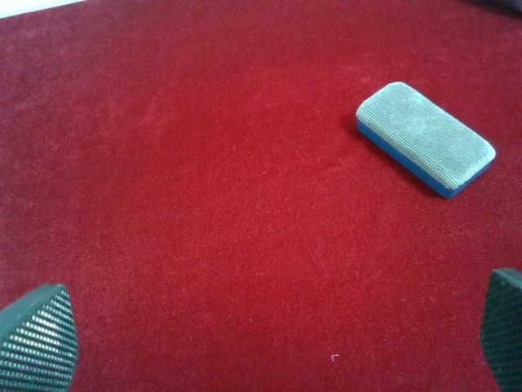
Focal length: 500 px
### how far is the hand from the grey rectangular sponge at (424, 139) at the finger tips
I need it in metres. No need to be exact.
Something like 0.32m.

